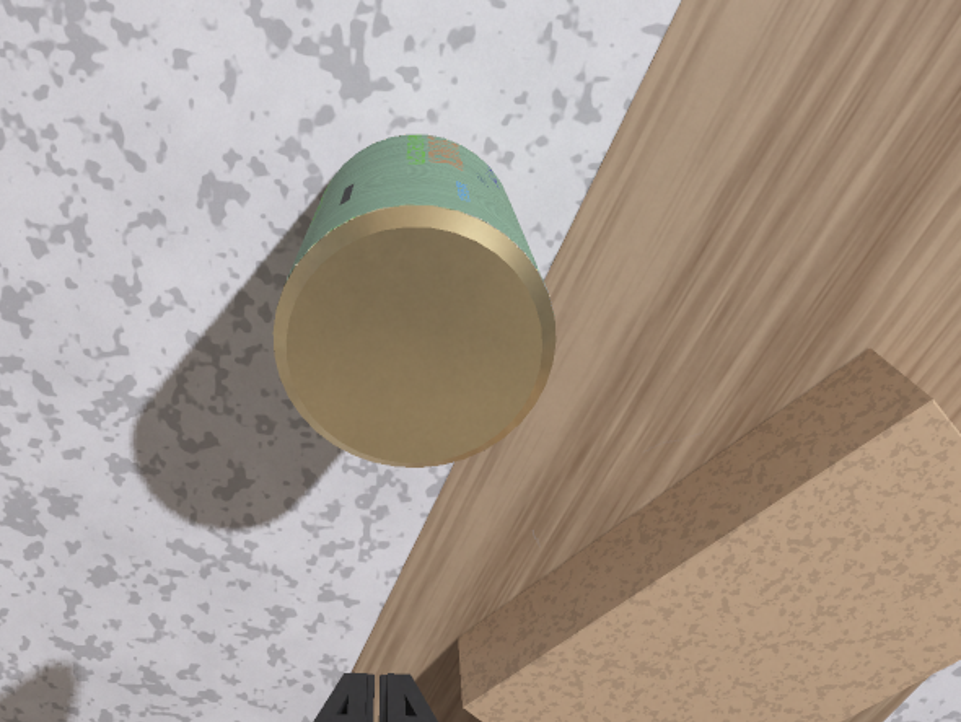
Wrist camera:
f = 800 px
- How far forward must the end effector still travel before its fingertips draw even with the box at (738, 603)?
- 151 mm
- Quick one: depth of the can at (414, 308)?
- 200 mm
- Looking at the image, how far left or right of the fingertips is the box at (738, 603)?
- right 145 mm
- What advance is still needed to bring the fingertips level with point (18, 20)?
- 211 mm
- Left or right: which way must the jaws travel to line up with point (574, 328)?
- right
- How far does the can at (414, 308) sit to either side of the jaws?
- right 8 mm
- How far forward of the tool tip is point (254, 264), along the tool axis?
- 206 mm
